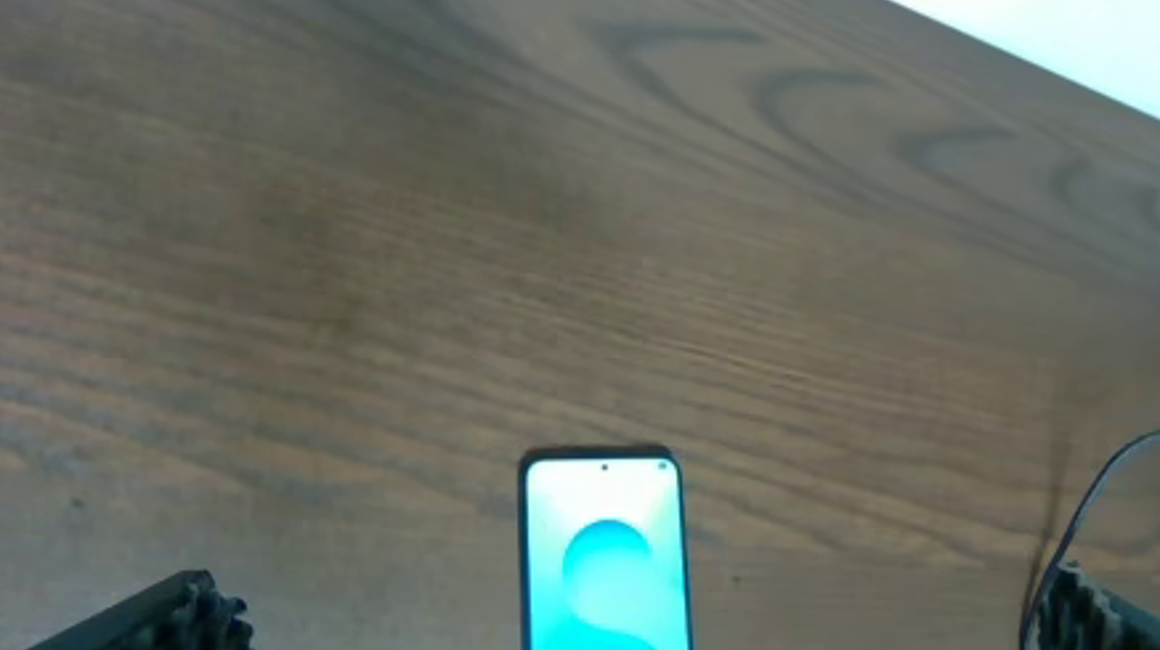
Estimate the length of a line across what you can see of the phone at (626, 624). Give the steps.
Physical size ≈ 7.3 cm
Edges: (524, 628), (689, 623)
Apparent size = sqrt((689 - 524)^2 + (628 - 623)^2) = 165 px
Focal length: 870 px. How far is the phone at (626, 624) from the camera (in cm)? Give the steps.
Depth = focal length * physical size / apparent size = 870 * 7.3 / 165 = 38.5 cm
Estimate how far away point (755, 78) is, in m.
0.486
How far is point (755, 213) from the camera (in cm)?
46.3
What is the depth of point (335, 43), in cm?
38.0
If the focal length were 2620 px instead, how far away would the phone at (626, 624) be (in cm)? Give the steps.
Depth = focal length * physical size / apparent size = 2620 * 7.3 / 165 = 115.9 cm
